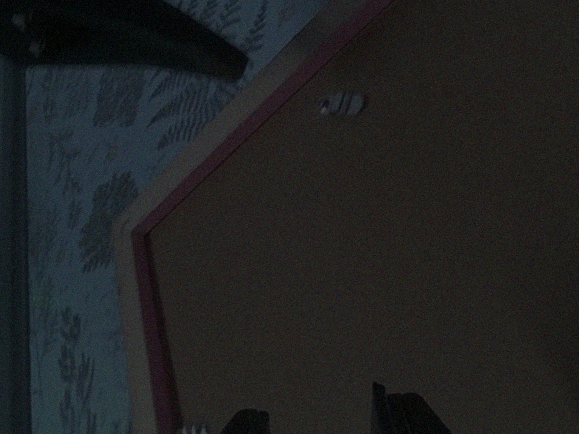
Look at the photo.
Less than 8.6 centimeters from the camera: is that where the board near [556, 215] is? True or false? false
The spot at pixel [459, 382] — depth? roughly 14.0 centimeters
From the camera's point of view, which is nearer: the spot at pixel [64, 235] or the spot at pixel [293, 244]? the spot at pixel [293, 244]
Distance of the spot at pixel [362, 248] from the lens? roughly 17.4 centimeters
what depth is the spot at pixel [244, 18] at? roughly 27.9 centimeters
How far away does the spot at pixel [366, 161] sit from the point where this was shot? roughly 18.3 centimeters
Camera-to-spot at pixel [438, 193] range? roughly 16.0 centimeters
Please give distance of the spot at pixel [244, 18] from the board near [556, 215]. roughly 19.6 centimeters
